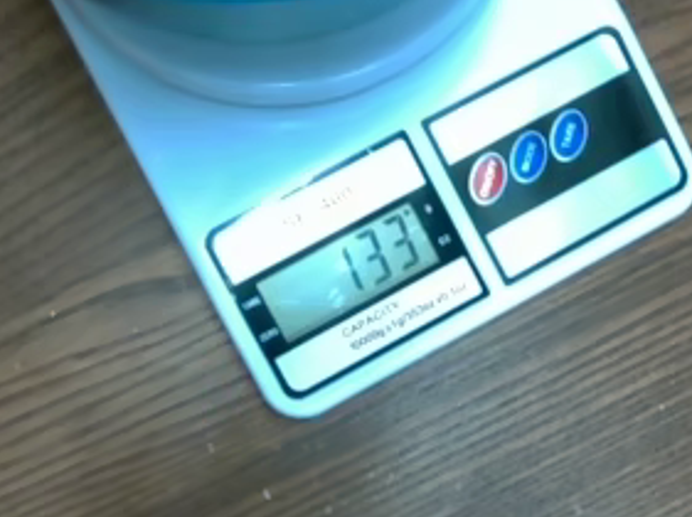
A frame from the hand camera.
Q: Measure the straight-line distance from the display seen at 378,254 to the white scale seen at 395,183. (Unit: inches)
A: About 0.9 inches apart.
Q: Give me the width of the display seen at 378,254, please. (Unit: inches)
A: roughly 0.8 inches
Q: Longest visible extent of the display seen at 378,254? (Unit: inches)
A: Somewhere around 2.0 inches.
